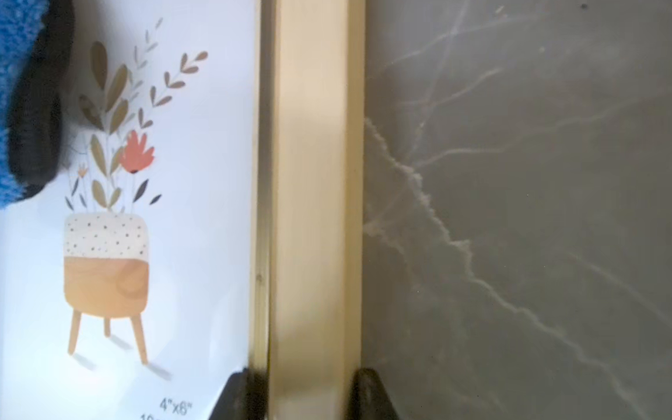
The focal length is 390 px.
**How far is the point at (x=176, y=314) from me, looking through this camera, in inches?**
Roughly 4 in from the viewpoint.

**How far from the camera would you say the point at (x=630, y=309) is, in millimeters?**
93 mm or so.

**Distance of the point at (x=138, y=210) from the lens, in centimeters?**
It's about 11 cm away.

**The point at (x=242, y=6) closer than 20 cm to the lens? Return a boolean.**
true

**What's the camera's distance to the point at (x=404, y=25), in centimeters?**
About 9 cm from the camera.

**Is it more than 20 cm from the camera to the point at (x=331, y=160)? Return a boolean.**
false

